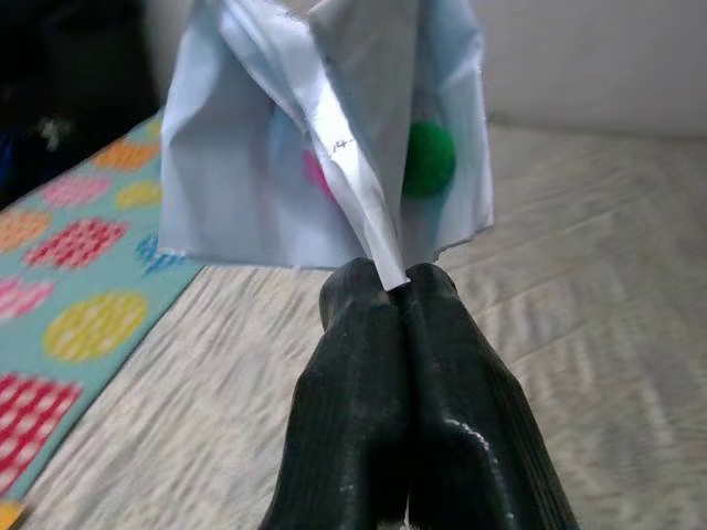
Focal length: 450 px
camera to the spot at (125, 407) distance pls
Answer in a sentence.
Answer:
That's 52.9 cm.
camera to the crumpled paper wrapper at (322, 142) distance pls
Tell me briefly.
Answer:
Close to 10.6 cm.
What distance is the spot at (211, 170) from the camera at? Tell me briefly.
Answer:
Depth: 12.1 cm.
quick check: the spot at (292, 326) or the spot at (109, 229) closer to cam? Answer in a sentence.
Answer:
The spot at (292, 326) is the nearer one.
